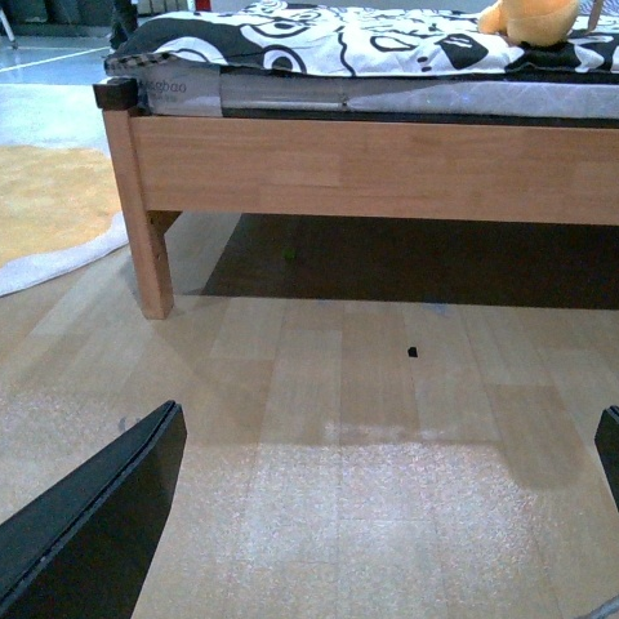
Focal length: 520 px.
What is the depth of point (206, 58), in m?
0.779
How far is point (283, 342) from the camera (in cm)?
99.6
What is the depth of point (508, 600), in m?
0.574
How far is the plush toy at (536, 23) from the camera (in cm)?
85.2
